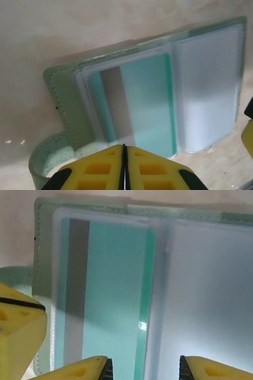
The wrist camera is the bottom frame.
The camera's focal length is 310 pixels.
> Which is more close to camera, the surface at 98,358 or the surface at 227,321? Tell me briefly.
The surface at 98,358, it seems.
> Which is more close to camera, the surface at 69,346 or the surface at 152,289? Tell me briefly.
The surface at 152,289, it seems.
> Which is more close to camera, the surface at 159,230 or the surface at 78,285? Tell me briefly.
The surface at 159,230, it seems.
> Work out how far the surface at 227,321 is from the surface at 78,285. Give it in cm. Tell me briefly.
approx 7.5 centimetres
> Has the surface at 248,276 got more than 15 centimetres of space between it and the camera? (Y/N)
N
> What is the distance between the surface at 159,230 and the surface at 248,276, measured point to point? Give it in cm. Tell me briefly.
About 4.0 centimetres, straight-line.
